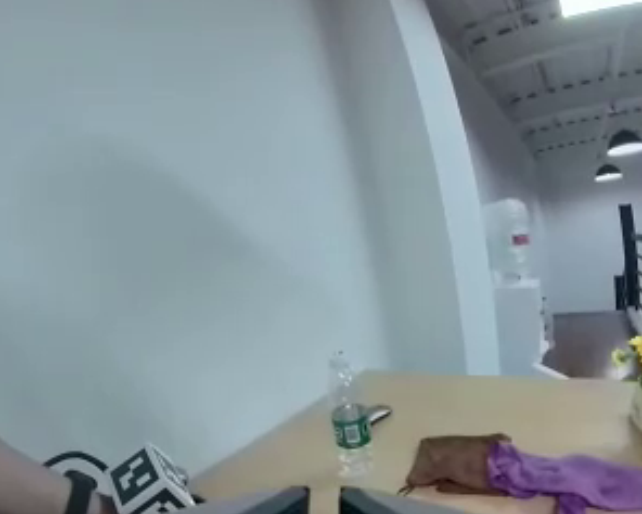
Compare the depth of the spot at pixel (118, 133) and the spot at pixel (551, 265); which is closer to the camera? Answer in a sentence. The spot at pixel (118, 133) is the nearer one.
Give me the depth of the spot at pixel (81, 83). Tell me briefly. Maybe 587 mm.
Is it the spot at pixel (100, 283) or the spot at pixel (562, 252) that's farther from the camera? Answer in a sentence. The farther one is the spot at pixel (562, 252).
what depth is the spot at pixel (137, 191) at
Tell me briefly. Estimated at 648 mm.
Depth reading at the spot at pixel (612, 434)? Answer in a sentence. The spot at pixel (612, 434) sits about 393 mm away.
What's the length of the vector from the spot at pixel (551, 265) to the spot at pixel (562, 252)? Answer in a sentence. They're about 260 mm apart.
How far is the spot at pixel (100, 283) located from the spot at pixel (137, 191)? Tell me briefly. Roughly 205 mm in a straight line.
